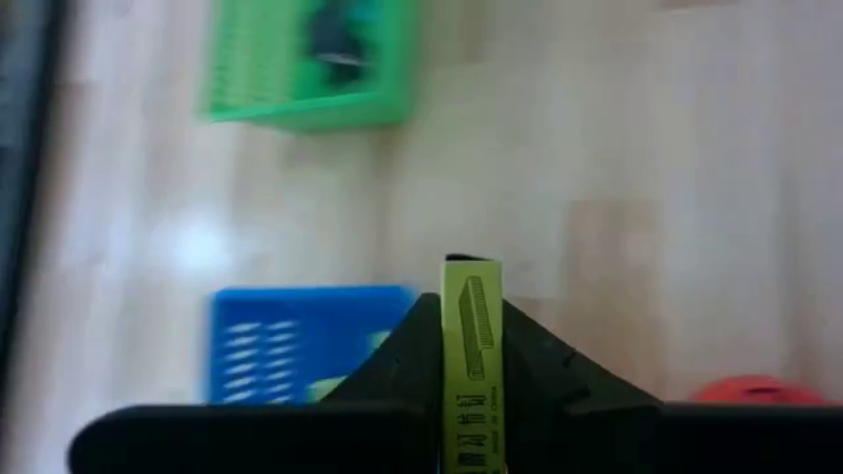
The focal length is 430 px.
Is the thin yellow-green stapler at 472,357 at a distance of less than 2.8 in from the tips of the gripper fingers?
yes
